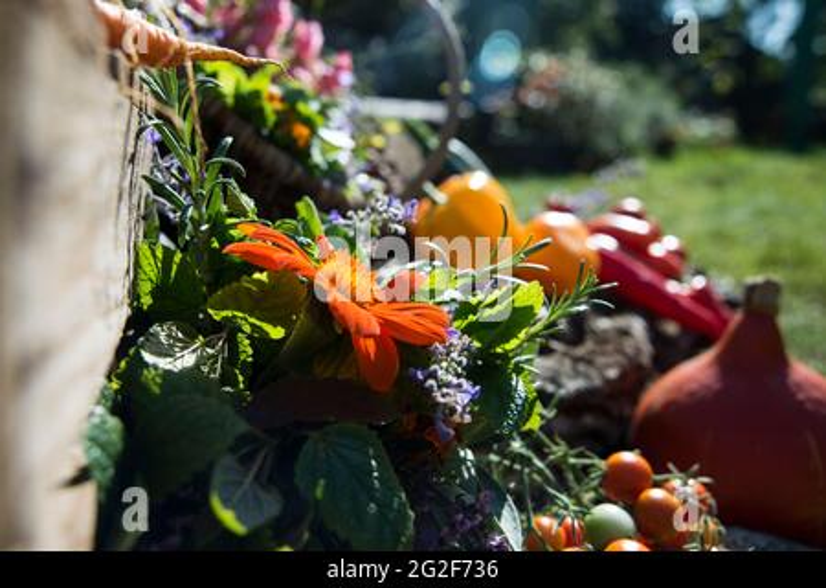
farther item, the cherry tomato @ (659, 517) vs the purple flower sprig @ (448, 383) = cherry tomato
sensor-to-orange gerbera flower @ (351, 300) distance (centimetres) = 55.1
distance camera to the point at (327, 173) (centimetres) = 82.3
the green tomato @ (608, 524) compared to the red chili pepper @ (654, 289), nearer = green tomato
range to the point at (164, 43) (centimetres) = 54.9
